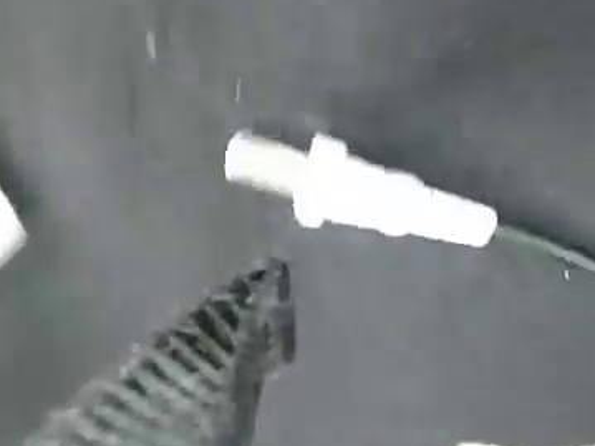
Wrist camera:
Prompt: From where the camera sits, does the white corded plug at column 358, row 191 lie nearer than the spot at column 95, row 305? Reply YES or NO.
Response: YES.

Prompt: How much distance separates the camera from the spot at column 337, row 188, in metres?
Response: About 0.152 m.

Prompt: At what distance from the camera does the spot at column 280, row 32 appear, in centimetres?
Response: About 14.2 cm.

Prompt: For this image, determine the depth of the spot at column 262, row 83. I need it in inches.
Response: About 5.8 in.

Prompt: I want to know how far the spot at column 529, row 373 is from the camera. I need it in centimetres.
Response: About 17.1 cm.

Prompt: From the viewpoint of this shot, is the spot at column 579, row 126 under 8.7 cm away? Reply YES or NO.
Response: NO.

